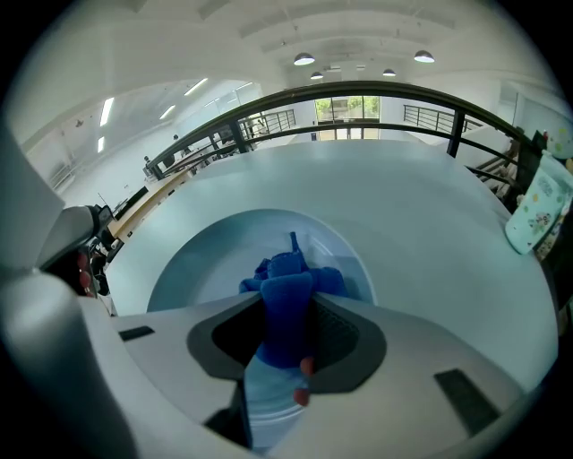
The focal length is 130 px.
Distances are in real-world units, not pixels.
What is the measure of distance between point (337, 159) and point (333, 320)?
40.3cm

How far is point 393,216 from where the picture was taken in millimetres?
172

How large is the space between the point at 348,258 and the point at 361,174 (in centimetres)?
24.3

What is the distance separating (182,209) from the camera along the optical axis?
1.161ft

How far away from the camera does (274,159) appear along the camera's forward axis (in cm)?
47.2

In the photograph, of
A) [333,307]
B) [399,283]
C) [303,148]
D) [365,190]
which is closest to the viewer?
[333,307]

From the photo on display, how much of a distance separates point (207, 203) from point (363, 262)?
0.376m

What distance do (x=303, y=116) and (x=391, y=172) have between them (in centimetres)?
751.8

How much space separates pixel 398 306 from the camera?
0.309 ft

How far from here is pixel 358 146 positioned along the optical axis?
16.62 inches

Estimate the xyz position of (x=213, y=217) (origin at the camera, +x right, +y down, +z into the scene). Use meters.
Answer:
(-0.159, -0.012, 0.273)

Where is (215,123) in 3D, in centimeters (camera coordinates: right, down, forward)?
(-50.1, -70.6, 75.5)

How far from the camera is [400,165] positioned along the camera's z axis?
0.914ft

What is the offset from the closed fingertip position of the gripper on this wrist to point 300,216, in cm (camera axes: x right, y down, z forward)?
(2.5, -6.1, 5.8)

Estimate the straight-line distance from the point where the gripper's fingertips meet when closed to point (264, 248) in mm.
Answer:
75

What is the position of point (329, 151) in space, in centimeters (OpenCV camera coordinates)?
(15.5, -25.3, 42.7)

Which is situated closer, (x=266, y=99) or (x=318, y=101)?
(x=266, y=99)

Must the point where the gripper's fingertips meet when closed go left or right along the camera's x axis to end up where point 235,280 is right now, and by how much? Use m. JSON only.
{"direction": "left", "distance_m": 0.056}

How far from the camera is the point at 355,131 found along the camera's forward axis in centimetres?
524.8

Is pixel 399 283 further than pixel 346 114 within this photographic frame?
No

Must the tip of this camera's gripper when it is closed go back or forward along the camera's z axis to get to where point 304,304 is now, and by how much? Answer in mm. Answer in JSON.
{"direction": "back", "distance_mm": 19}

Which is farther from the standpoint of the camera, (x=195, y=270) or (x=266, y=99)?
(x=266, y=99)

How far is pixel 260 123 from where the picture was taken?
414.1 centimetres

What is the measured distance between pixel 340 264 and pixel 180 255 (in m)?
0.217

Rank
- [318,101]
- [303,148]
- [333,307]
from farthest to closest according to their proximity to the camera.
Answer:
1. [318,101]
2. [303,148]
3. [333,307]

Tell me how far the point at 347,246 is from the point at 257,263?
0.356 feet

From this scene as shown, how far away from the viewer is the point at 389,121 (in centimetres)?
397.0
